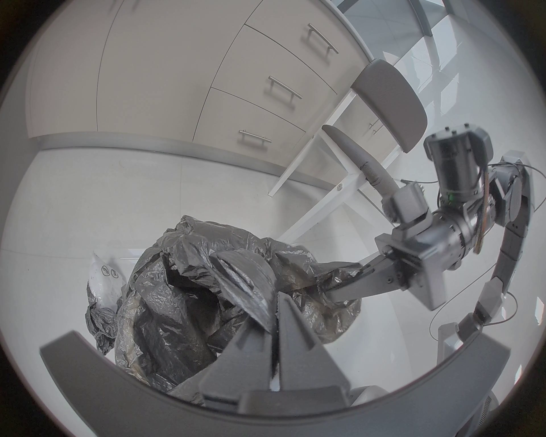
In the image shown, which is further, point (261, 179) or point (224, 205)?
point (261, 179)

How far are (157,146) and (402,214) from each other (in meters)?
0.75

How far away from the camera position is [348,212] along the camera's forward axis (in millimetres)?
1262

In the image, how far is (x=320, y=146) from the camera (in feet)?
1.73

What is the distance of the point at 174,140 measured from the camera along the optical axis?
46.8 centimetres

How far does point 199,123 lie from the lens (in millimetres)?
439

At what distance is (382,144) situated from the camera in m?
0.80

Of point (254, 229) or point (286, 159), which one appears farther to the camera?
point (286, 159)

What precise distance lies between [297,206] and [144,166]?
769 millimetres

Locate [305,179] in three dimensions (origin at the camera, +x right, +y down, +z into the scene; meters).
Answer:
(0.224, -0.273, 1.011)

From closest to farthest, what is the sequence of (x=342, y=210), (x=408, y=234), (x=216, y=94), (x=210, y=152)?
(x=408, y=234), (x=216, y=94), (x=210, y=152), (x=342, y=210)

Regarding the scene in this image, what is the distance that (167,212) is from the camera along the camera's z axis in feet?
1.33

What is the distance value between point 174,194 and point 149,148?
26.1cm

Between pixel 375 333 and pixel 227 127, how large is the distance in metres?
1.27

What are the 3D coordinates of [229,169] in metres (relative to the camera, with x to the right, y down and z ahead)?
(-0.217, -0.239, 0.685)

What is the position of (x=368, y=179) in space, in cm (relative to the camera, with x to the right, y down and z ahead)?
(17.0, -7.0, 23.3)

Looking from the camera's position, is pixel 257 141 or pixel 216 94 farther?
pixel 257 141

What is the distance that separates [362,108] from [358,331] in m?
1.11

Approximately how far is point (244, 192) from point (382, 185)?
1.804 ft

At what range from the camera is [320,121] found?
22.73 inches

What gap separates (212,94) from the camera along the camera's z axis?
36.6cm

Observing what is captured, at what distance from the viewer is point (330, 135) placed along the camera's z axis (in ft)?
1.26

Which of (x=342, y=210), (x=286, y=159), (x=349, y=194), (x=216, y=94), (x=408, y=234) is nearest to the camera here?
(x=408, y=234)
